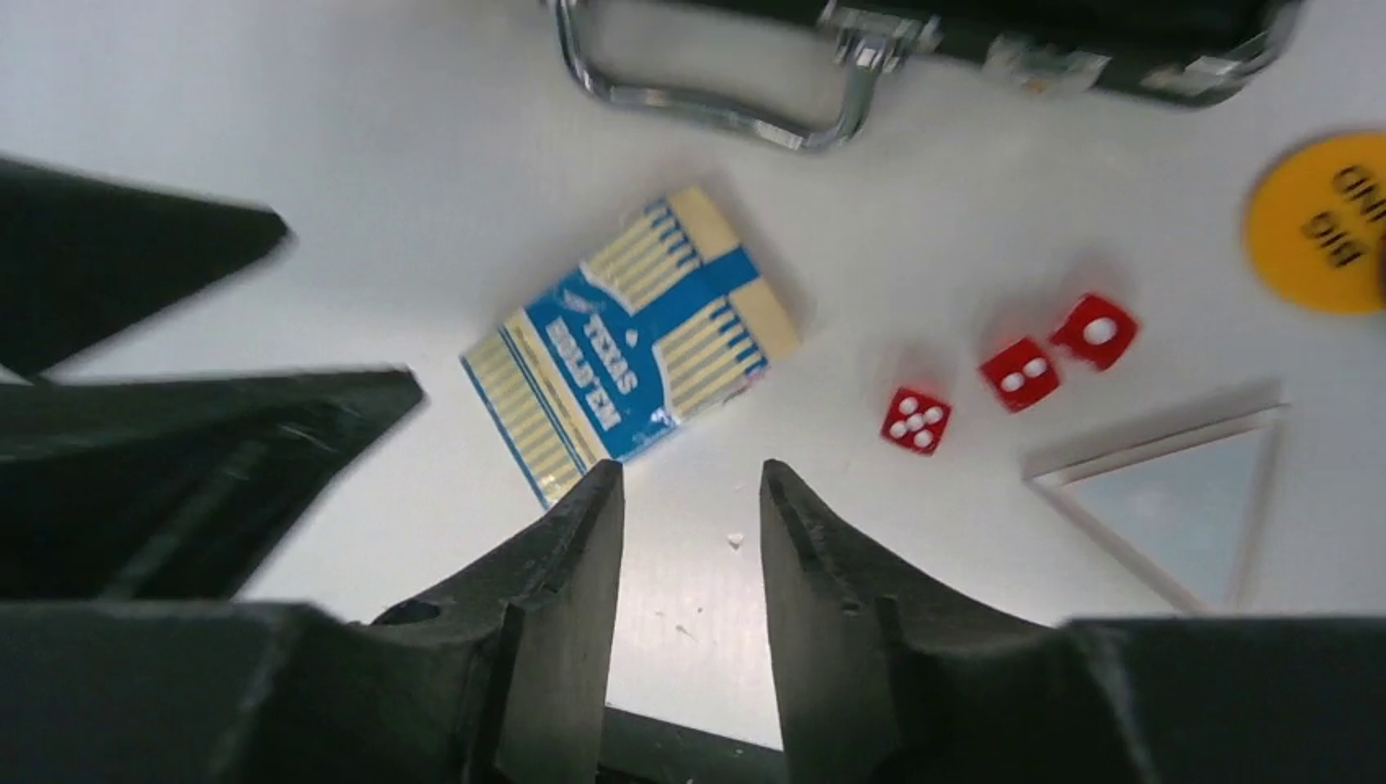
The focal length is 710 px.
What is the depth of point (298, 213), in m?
0.293
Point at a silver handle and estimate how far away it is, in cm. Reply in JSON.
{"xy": [868, 53], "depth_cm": 19.7}
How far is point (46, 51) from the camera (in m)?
0.333
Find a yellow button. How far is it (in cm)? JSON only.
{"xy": [1316, 213], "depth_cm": 19.0}
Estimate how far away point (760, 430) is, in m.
0.239
